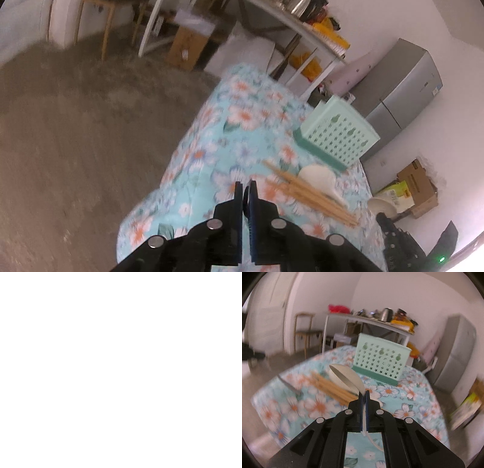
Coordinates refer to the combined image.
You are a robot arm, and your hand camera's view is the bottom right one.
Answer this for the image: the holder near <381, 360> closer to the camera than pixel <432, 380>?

Yes

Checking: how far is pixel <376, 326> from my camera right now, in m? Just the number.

1.828

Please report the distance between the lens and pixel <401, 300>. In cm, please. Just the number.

156.8

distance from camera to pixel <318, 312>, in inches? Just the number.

53.9

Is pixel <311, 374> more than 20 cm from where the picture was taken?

Yes

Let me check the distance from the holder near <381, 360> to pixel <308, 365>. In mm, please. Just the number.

259

